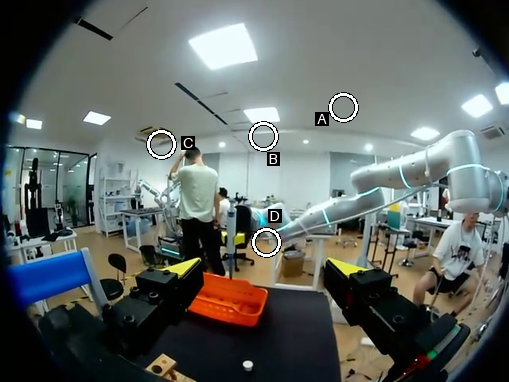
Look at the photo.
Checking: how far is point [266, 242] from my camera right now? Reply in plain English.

Point [266, 242] sits 3.77 m from the camera.

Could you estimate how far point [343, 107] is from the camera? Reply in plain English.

Point [343, 107] has a depth from the camera of 2.36 m.

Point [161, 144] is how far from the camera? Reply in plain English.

The depth of point [161, 144] is 4.06 m.

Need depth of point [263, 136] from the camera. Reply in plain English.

The depth at point [263, 136] is 3.97 m.

